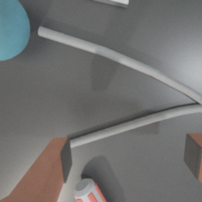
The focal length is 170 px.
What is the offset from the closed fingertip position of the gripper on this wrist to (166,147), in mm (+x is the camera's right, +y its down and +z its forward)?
(40, 10, 34)

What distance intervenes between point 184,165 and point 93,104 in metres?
0.097

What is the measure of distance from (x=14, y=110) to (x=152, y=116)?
0.111 metres

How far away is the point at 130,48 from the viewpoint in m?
0.121

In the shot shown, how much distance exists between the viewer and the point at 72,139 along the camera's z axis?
144 mm

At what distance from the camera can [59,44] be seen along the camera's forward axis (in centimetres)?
12.3

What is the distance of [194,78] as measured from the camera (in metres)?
0.124

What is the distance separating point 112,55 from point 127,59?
0.43 inches

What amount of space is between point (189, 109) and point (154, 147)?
4.4 centimetres

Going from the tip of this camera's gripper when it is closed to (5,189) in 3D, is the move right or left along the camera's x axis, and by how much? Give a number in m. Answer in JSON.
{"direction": "left", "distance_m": 0.107}

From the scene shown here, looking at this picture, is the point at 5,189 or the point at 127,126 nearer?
the point at 127,126

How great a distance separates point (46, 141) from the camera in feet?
0.479

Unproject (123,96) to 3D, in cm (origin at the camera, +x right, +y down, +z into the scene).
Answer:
(1.8, -0.3, 13.1)

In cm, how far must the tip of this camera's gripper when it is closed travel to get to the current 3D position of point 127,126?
2.7

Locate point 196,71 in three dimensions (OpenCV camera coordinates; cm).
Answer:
(7.2, -2.2, 12.2)

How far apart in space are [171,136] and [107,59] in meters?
0.083

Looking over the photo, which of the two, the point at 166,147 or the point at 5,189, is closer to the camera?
the point at 166,147

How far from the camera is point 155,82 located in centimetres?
12.7

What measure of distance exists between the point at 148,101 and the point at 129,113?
0.018m

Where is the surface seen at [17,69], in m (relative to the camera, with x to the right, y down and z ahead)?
(-0.063, -0.024, 0.130)

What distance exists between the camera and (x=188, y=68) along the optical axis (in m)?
0.122

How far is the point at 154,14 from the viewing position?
11.4 cm

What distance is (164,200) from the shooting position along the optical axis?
156 mm
